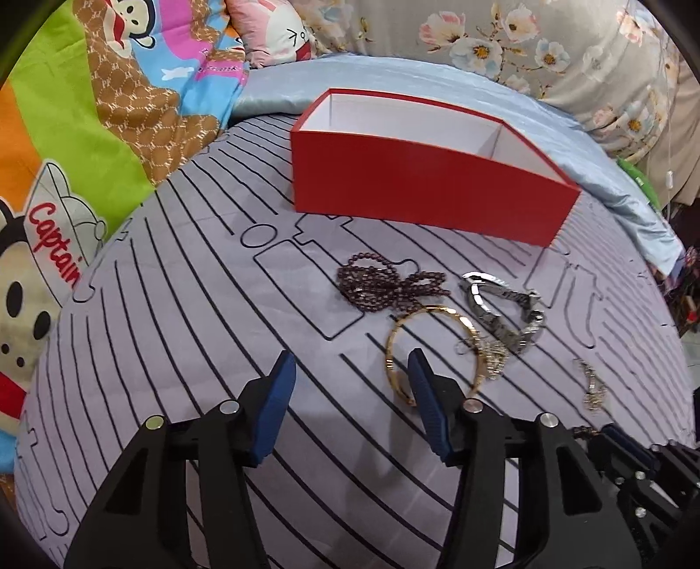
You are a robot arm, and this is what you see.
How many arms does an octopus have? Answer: An octopus has eight arms.
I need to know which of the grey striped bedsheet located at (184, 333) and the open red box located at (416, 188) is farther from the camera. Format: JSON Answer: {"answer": "open red box"}
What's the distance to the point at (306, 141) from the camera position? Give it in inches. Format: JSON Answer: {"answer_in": 5.9}
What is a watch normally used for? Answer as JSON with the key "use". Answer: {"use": "telling the time"}
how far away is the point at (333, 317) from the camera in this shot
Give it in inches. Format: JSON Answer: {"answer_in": 5.6}
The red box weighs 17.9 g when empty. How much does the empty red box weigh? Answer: The empty red box weighs 17.9 g.
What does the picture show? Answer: A gripper is held over a striped bedsheet with several pieces of jewellery and an open box on it.
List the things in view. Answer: Box, bangle, beads, watch, earrings, bedsheet, pillows, gripper
